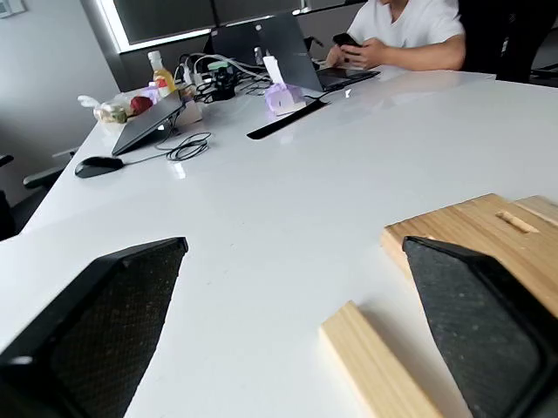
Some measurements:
Prompt: How far does the camera sit from the spot at pixel (364, 353)? Tell me briefly.
Response: It's roughly 7.7 inches from the lens.

Prompt: Estimate the camera's range to the spot at pixel (113, 300). Tell me briefly.
Response: That's 2.4 inches.

Prompt: Please identify which of the spot at pixel (223, 113) and the spot at pixel (232, 243) is nearest the camera. Tell me briefly.
Response: I'd say the spot at pixel (232, 243).

Prompt: What's the camera depth reading for the spot at pixel (233, 370)? Tell me briefly.
Response: Looks like 8.7 inches.

